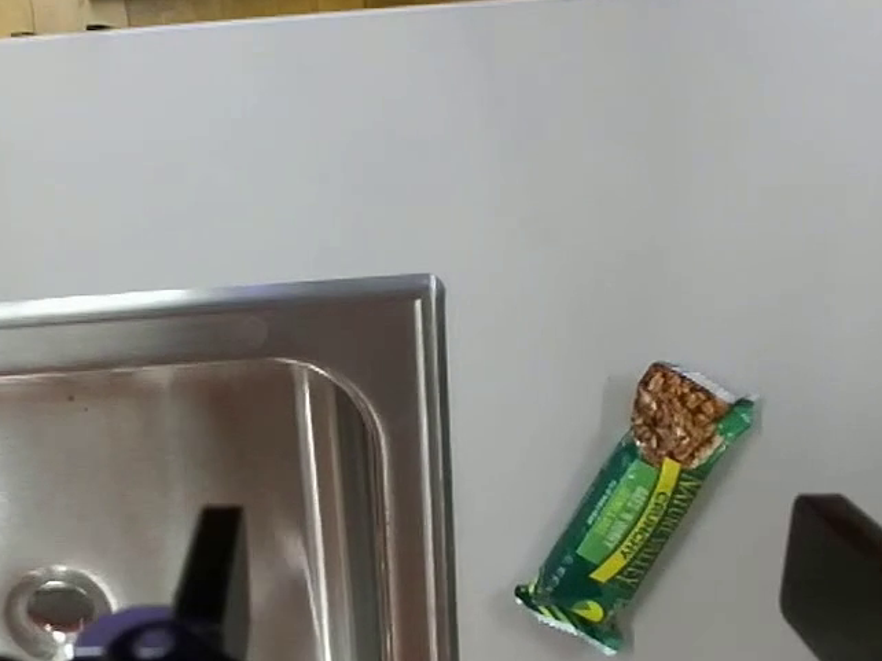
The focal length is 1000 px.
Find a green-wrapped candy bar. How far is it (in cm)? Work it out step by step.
Position in the image: (634, 511)
Edge pixels: (562, 629), (708, 381)
Span in the image = sqrt((708 - 562)^2 + (629 - 381)^2) = 288 px
Real span: about 13.4 cm
Depth = focal length * real span / span in the image = 1000 * 13.4 / 288 = 46.5 cm
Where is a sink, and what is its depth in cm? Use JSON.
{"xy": [422, 520], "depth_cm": 48.0}
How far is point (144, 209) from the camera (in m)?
0.445
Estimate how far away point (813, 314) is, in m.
0.446
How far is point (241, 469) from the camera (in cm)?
58.0
